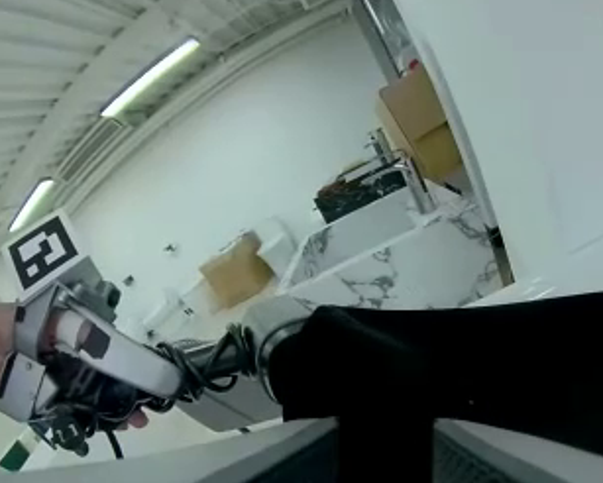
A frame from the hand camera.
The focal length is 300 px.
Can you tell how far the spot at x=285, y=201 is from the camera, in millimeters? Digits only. 3902
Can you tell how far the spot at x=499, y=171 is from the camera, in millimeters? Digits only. 368
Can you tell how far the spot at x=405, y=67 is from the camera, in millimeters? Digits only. 1813
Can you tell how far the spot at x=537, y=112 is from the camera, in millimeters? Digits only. 225
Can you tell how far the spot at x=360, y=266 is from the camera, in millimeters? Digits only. 575
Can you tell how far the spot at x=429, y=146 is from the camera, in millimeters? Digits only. 1265
